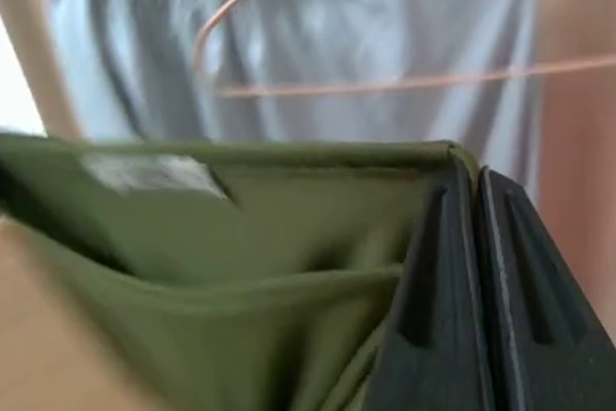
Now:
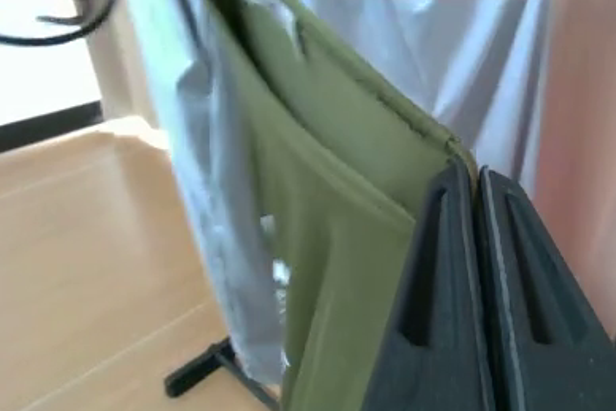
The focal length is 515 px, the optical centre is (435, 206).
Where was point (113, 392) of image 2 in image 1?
out of view
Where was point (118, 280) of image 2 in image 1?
[81, 371]
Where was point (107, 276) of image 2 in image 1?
[69, 368]
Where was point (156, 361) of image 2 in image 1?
out of view
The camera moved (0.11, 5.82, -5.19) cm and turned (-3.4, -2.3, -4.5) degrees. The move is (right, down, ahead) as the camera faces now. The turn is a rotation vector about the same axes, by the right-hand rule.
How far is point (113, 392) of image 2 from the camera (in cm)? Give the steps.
Same point in image 1: out of view, so can't triangulate
Depth ≈ 98.8 cm
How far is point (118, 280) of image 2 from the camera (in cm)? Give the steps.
Same point in image 1: (81, 371)
Lens distortion: too large to triangulate
Depth ≈ 120.3 cm
